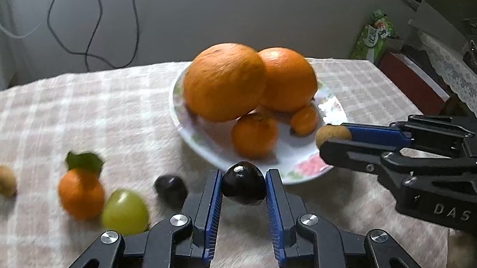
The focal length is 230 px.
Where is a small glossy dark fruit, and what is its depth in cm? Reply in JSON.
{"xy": [243, 183], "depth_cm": 11.0}
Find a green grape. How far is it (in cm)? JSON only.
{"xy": [126, 215], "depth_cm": 12.4}
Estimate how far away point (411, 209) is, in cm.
7.9
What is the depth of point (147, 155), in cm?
18.6
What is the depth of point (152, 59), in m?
0.567
